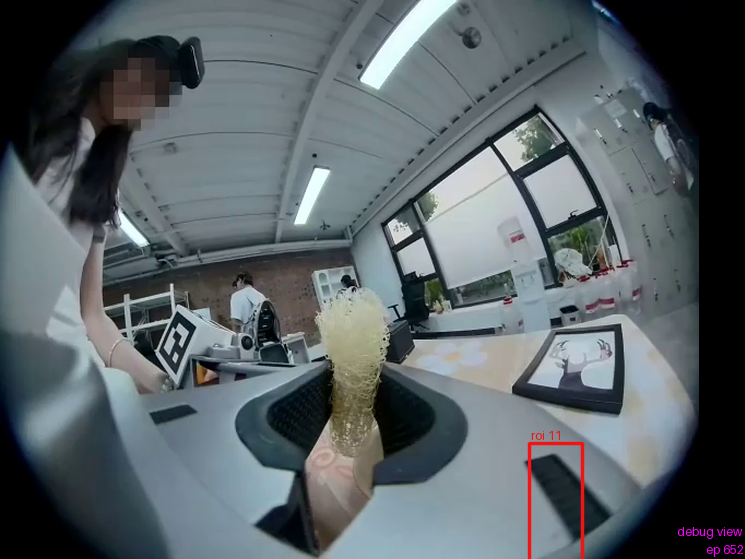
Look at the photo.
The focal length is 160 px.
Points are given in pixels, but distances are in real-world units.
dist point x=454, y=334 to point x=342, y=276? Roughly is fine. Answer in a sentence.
They're about 259 centimeters apart.
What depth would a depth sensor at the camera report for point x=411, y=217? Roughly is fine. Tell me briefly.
306 centimeters, roughly.
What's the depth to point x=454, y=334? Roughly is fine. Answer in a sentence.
Its depth is about 234 centimeters.
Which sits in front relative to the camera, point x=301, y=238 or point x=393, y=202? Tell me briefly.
Closer: point x=393, y=202
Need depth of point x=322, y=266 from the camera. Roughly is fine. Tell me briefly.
Around 393 centimeters.
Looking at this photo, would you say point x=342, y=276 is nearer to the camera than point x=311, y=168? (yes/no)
No
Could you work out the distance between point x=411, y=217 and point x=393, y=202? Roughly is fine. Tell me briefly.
Close to 47 centimeters.
